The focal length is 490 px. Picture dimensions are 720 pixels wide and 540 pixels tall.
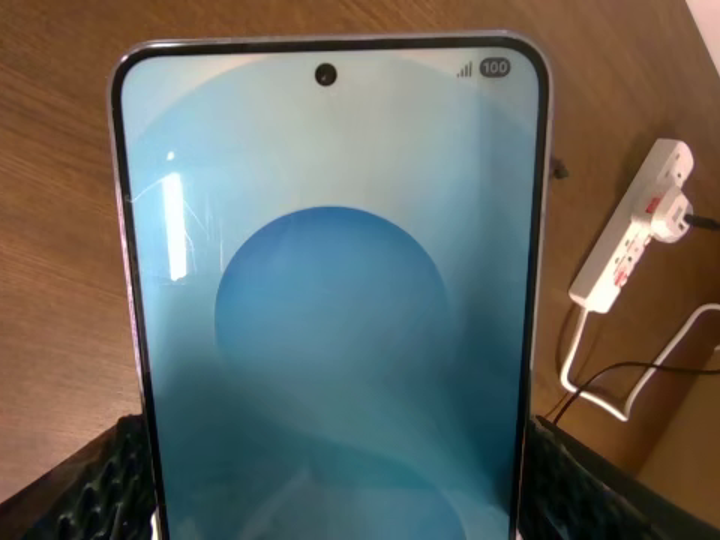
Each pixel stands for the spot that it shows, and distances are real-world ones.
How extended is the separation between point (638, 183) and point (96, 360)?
559mm

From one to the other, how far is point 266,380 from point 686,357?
0.896m

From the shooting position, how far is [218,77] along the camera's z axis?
7.6cm

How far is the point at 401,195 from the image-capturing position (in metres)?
0.080

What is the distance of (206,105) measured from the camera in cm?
7.6

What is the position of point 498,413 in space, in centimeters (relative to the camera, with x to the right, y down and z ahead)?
(2.5, 2.6, 8.9)

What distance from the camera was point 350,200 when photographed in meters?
0.080

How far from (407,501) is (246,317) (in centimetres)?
4.6

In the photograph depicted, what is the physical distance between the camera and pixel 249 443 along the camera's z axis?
8.8 centimetres

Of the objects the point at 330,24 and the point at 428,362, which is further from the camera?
the point at 330,24

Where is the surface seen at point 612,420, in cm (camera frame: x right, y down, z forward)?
(37.5, 22.4, 73.5)

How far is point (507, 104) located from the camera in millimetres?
77

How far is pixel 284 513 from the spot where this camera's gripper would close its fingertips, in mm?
16

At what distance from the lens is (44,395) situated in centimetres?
30.2

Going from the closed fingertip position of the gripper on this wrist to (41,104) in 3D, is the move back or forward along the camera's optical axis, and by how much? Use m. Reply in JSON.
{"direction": "forward", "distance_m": 0.158}

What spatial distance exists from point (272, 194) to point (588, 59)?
0.481 m

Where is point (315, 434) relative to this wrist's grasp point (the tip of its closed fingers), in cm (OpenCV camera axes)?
(-0.3, -0.4, -0.7)

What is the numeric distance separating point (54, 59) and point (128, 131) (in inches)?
9.10

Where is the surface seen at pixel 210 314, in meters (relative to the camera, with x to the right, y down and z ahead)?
(-0.026, 0.008, 0.083)

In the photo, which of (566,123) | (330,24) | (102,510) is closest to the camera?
(102,510)

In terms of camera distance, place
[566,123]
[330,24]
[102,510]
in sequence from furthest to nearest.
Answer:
[566,123]
[330,24]
[102,510]

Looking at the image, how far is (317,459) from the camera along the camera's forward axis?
8.9 cm

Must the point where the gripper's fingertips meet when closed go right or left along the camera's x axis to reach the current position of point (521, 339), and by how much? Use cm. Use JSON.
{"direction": "right", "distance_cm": 3.3}

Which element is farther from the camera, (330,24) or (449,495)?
(330,24)

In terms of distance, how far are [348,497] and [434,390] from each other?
26 mm

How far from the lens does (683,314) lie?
737mm

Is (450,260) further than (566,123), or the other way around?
(566,123)
